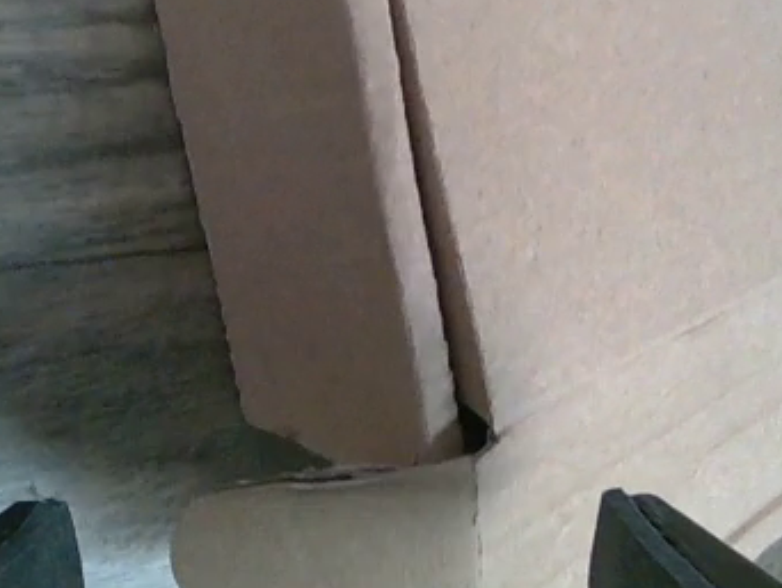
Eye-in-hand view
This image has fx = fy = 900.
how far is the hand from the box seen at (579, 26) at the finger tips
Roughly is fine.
My estimate: 7 centimeters.

